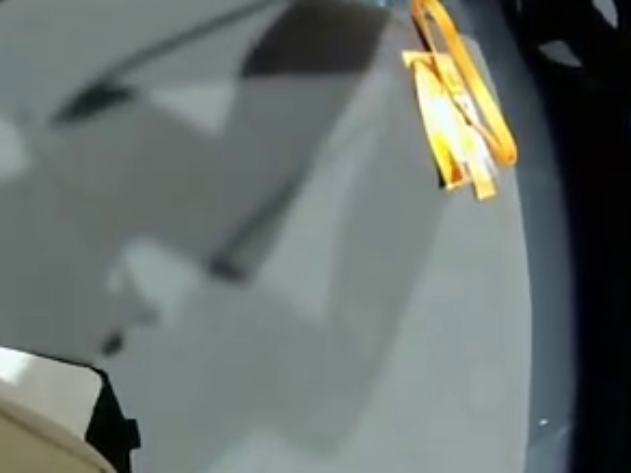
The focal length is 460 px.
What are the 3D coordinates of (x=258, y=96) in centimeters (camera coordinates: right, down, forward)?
(-4.5, -12.8, 40.3)

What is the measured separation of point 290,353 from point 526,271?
1.228 feet

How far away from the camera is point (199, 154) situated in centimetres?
36.5

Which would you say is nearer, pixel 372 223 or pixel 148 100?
pixel 148 100

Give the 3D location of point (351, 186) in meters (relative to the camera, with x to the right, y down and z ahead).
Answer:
(0.035, -0.048, 0.437)

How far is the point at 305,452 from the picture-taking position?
0.378 meters

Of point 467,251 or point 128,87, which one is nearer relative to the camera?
point 128,87

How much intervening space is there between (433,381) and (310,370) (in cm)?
15.8

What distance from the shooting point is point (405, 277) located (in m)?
0.458

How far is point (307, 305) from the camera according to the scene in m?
0.396

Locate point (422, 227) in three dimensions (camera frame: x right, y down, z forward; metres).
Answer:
(0.114, -0.013, 0.479)

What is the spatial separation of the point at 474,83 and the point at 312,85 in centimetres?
25.3

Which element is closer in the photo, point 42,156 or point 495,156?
point 42,156

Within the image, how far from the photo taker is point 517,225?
22.76 inches

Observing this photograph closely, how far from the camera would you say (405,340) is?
449mm

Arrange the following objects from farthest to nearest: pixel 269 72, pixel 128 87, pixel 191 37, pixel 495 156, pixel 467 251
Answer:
pixel 495 156 > pixel 467 251 > pixel 269 72 > pixel 191 37 > pixel 128 87

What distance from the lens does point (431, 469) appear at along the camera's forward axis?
1.495 feet

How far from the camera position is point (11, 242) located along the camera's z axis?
0.920ft

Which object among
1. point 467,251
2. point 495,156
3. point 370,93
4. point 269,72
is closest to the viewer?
point 269,72

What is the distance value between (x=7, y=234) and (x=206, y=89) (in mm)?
204

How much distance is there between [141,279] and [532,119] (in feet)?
7.603

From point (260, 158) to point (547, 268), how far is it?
1987 millimetres

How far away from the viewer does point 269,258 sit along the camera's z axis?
0.383 m
